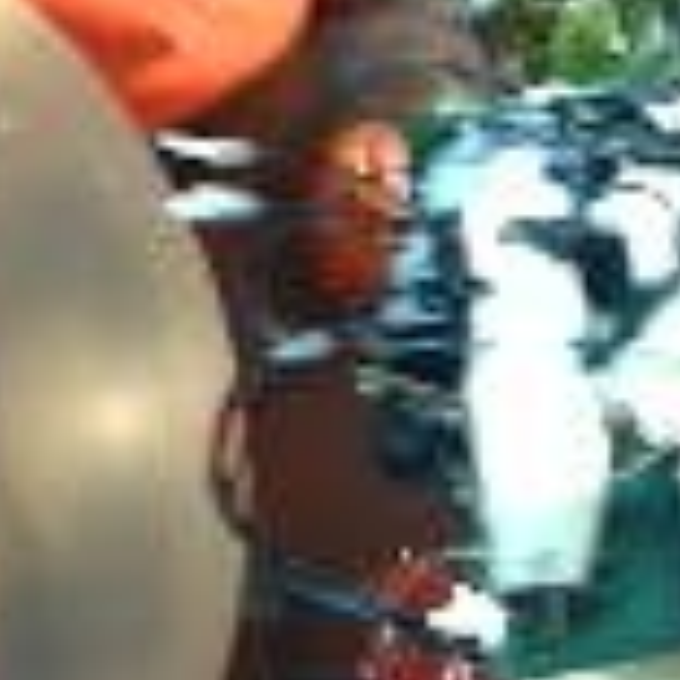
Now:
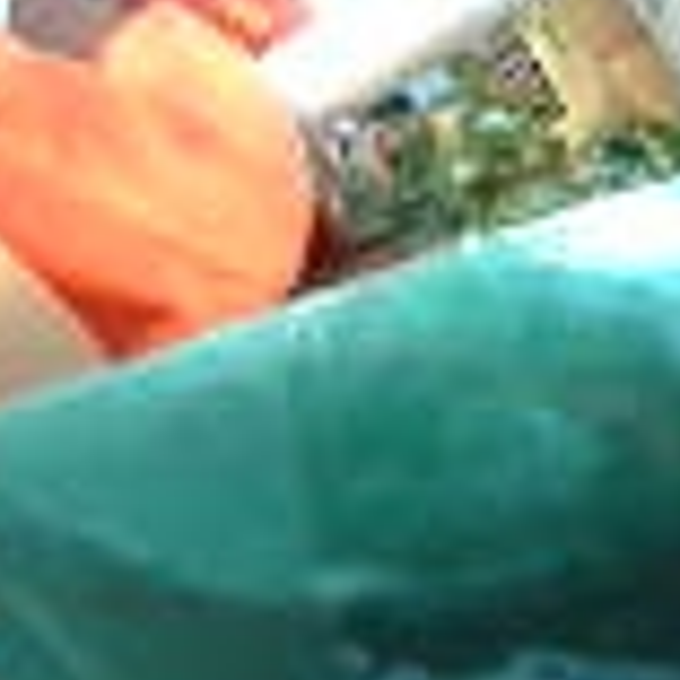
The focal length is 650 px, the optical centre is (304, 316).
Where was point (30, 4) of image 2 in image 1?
out of view
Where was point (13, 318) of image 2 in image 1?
[1, 39]
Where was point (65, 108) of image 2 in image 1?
out of view
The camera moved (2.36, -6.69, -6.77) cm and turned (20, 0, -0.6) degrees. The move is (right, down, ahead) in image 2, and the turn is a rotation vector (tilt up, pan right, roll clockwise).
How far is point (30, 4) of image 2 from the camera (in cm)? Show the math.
Match in image 1: out of view, so can't triangulate
Depth: about 248.8 cm
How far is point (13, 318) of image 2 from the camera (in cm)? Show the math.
Match in image 1: (1, 39)
Lens distortion: too large to triangulate
Depth: about 67.1 cm
